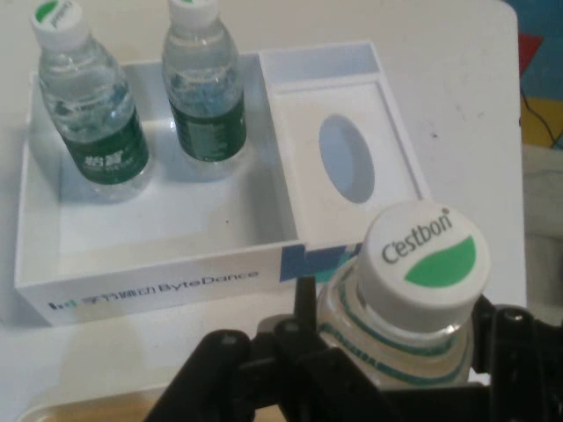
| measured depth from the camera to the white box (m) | 0.448 |
